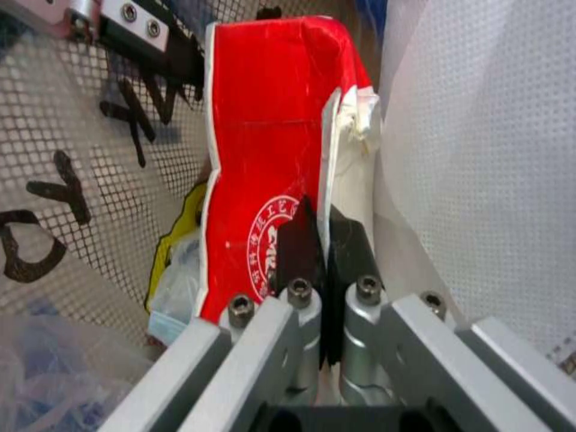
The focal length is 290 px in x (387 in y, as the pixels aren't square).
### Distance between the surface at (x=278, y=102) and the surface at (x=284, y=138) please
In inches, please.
approximately 0.5 inches

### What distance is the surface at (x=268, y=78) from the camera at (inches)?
approximately 5.3 inches

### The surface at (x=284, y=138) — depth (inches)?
approximately 5.6 inches

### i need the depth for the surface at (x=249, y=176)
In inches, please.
approximately 5.9 inches

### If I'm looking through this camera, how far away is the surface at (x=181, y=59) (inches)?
approximately 5.8 inches

